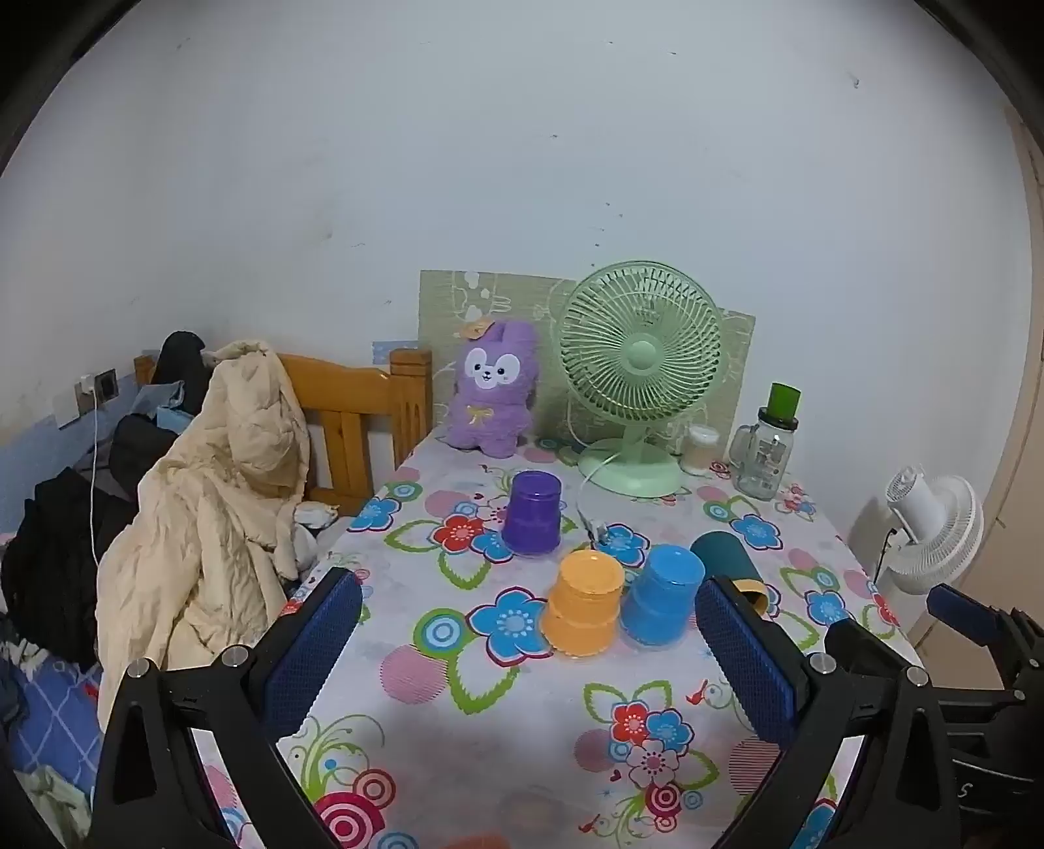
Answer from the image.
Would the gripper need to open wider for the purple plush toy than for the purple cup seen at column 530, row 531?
Yes.
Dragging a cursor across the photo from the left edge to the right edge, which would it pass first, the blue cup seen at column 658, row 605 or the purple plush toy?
The purple plush toy.
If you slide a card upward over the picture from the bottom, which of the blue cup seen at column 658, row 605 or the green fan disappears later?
The green fan.
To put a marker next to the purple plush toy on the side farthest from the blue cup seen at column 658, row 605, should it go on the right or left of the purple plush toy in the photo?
Left.
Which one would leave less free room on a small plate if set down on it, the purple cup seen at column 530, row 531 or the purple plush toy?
The purple plush toy.
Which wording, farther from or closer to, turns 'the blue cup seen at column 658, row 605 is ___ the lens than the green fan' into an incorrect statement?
Farther from.
